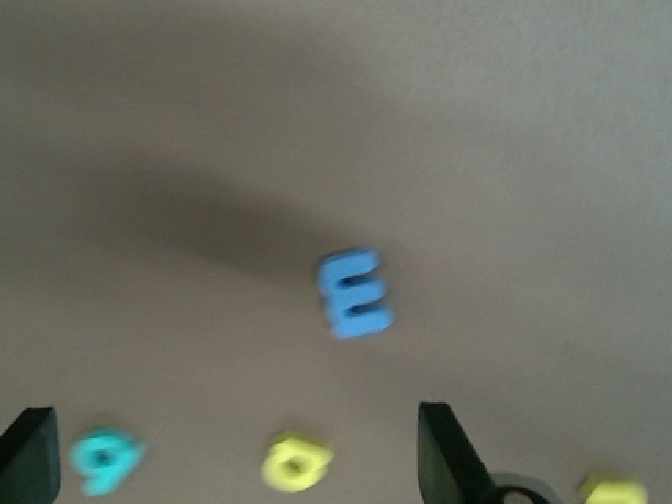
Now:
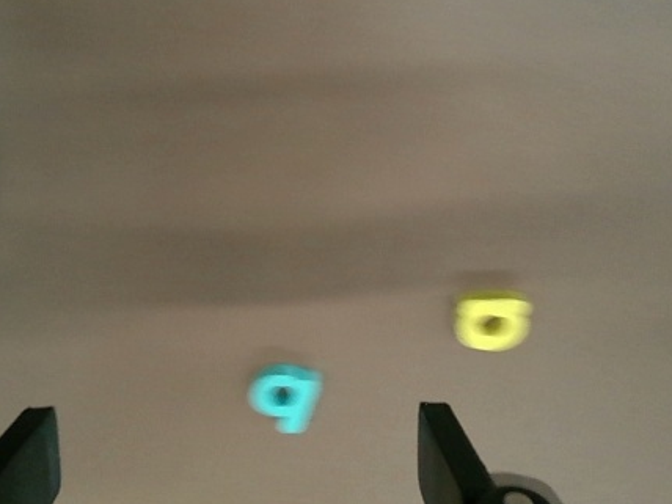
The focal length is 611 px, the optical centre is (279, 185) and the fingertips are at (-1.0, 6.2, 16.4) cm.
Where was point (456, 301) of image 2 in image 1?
[273, 441]
